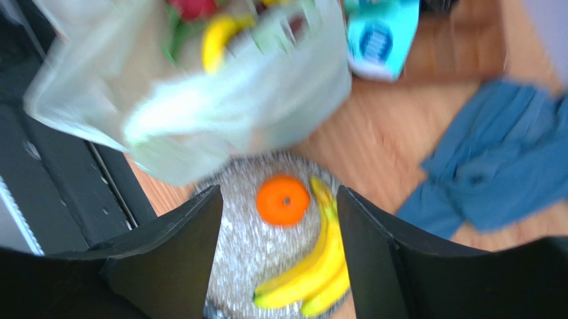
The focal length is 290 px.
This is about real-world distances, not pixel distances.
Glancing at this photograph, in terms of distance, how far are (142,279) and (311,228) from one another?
0.39 m

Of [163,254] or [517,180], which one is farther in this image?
[517,180]

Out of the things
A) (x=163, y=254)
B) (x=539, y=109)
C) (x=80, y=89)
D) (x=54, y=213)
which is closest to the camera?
(x=163, y=254)

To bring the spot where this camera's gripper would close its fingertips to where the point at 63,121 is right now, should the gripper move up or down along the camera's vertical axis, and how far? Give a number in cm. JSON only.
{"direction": "up", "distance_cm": 5.4}

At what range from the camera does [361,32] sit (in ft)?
1.36

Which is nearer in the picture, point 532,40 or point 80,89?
point 80,89

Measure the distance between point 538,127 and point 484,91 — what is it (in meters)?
0.10

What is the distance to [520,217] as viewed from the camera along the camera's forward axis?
1.486 feet

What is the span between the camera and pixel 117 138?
0.29 m

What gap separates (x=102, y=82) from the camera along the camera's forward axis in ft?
1.02

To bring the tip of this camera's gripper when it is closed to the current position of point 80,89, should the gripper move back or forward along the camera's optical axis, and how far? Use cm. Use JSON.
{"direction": "forward", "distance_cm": 14.2}

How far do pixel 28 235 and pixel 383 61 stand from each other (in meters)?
0.56

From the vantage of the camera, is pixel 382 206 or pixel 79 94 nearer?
pixel 79 94

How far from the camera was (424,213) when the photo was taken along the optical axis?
46.5 cm

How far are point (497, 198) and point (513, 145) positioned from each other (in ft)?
0.29

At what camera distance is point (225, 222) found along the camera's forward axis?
16.76 inches

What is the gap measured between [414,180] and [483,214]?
0.11 meters

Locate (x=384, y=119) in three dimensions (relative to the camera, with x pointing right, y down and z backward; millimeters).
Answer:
(173, -64, -471)

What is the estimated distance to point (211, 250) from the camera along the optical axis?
123 millimetres

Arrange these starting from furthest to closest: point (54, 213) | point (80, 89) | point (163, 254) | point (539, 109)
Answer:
point (539, 109) → point (54, 213) → point (80, 89) → point (163, 254)

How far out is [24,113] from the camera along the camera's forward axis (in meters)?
0.40

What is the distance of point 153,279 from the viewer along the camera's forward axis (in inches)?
2.79

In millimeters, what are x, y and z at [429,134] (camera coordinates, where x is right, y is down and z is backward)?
(252, -40, -479)

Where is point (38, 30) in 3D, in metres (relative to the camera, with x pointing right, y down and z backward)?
(-0.354, -0.187, -0.415)

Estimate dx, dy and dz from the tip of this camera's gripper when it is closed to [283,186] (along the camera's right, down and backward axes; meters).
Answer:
(0.005, 0.022, -0.252)

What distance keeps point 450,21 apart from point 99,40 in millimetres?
513

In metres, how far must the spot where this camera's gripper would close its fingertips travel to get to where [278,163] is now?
0.30
